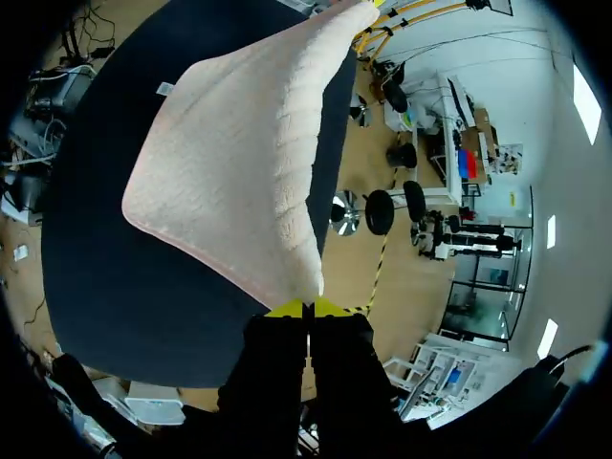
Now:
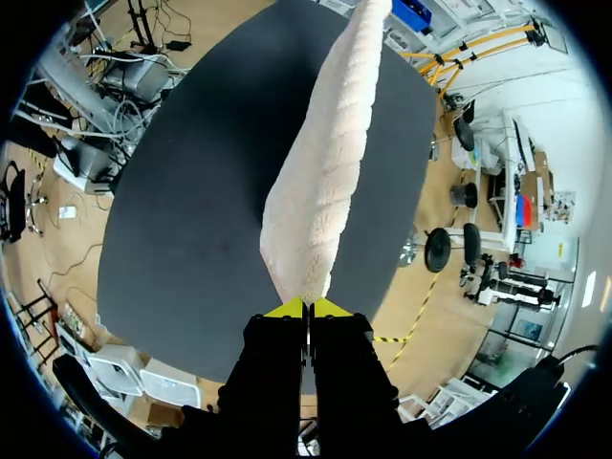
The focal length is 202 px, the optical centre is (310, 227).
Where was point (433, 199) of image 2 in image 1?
[369, 163]
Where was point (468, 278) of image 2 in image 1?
[419, 236]
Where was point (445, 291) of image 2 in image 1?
[397, 252]
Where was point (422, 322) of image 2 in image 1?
[381, 286]
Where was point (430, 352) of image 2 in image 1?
[398, 313]
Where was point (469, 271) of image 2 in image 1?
[420, 229]
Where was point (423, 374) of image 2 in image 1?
[397, 336]
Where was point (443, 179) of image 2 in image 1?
[377, 143]
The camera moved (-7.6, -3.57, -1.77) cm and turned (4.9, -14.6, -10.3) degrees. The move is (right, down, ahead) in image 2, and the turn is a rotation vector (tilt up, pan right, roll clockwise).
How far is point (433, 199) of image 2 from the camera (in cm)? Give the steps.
Match in image 1: (369, 163)
Lens distortion: too large to triangulate
Estimated depth ≈ 148.3 cm
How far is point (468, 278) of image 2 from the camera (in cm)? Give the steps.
Match in image 1: (419, 236)
Lens distortion: too large to triangulate
Estimated depth ≈ 177.8 cm
